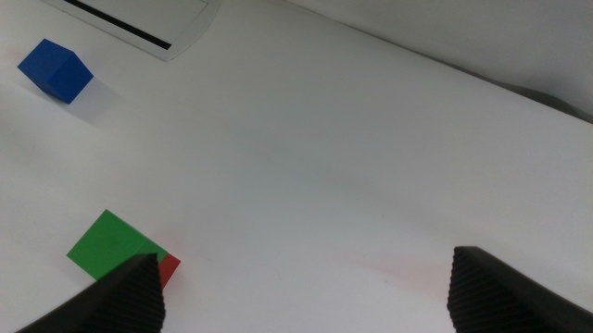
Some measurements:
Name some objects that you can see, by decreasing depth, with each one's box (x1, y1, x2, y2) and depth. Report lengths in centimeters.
1. blue cube: [18, 39, 94, 104], 48.7 cm
2. green block: [67, 210, 167, 279], 37.7 cm

